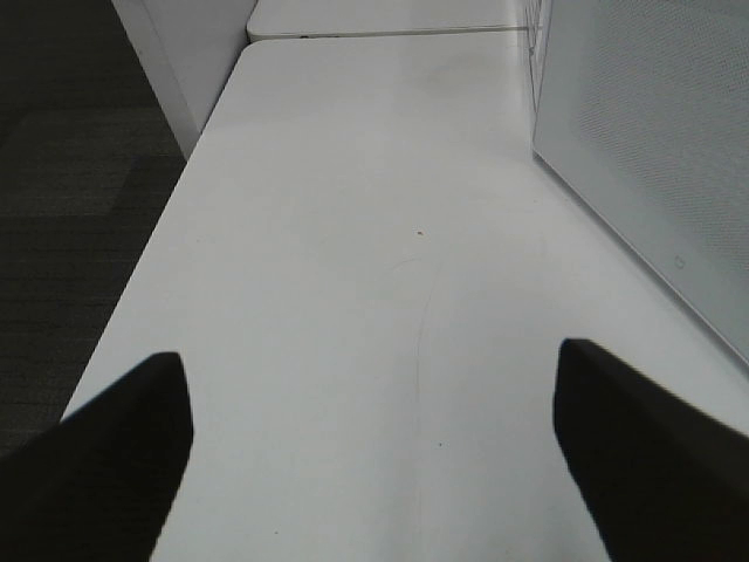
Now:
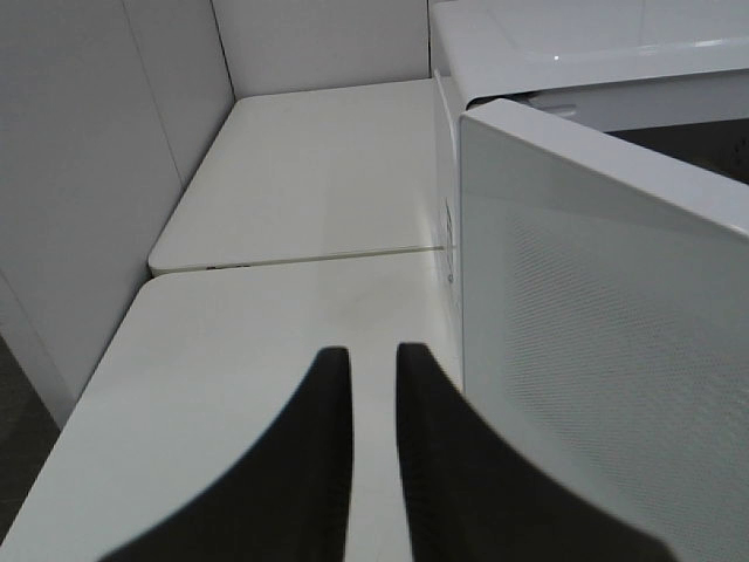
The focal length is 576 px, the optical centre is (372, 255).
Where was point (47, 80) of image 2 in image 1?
out of view
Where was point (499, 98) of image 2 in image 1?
out of view
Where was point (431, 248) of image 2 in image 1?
[515, 28]
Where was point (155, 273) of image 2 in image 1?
[252, 39]
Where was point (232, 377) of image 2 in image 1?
[328, 126]
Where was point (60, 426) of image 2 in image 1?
[186, 156]
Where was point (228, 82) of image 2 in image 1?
out of view
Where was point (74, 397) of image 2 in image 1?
[198, 131]
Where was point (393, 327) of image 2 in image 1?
[475, 97]
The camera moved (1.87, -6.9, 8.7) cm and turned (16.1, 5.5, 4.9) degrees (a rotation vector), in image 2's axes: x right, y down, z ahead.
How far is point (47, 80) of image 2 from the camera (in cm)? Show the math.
Same point in image 1: out of view, so can't triangulate
Depth: about 52.6 cm
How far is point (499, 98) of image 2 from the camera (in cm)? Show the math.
Same point in image 1: out of view, so can't triangulate
Depth: about 33.5 cm
